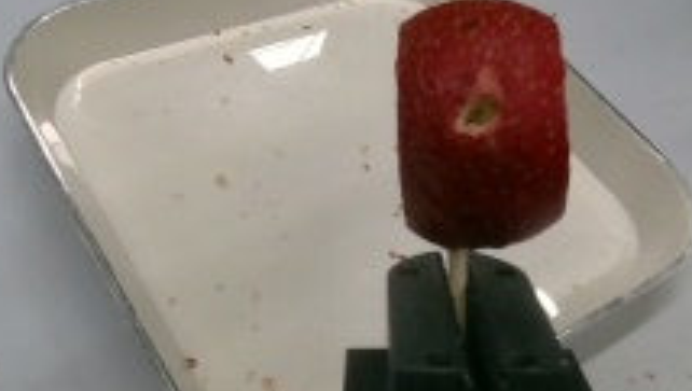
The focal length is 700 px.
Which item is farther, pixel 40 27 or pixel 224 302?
pixel 40 27

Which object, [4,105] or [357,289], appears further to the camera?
[4,105]

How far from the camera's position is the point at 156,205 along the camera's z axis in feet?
0.605

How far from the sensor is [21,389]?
0.498ft

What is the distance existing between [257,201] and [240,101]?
0.124 ft

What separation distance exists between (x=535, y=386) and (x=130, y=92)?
0.167 meters

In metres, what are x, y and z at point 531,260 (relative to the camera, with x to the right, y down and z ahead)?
(0.051, 0.018, 0.190)

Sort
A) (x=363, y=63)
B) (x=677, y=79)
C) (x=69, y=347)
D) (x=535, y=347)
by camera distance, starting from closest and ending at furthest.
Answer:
(x=535, y=347), (x=69, y=347), (x=363, y=63), (x=677, y=79)

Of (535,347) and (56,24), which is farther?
(56,24)

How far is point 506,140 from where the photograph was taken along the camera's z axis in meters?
0.076

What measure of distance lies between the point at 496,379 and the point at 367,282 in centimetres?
10.6

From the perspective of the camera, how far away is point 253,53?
0.227 meters

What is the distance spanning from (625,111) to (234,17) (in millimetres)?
135

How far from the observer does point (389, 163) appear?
8.08 inches

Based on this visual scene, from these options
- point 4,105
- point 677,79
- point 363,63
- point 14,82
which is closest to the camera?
point 14,82

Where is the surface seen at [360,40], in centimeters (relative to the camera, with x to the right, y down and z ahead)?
(0.5, -5.1, 23.9)

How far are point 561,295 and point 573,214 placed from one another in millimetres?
30

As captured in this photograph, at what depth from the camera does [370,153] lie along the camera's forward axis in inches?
8.13

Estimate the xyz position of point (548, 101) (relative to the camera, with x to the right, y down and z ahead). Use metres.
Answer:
(0.022, -0.010, 0.077)

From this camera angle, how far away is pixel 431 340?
0.080m

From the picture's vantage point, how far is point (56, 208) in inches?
7.20

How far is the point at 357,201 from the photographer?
194 millimetres

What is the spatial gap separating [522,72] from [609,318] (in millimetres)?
130
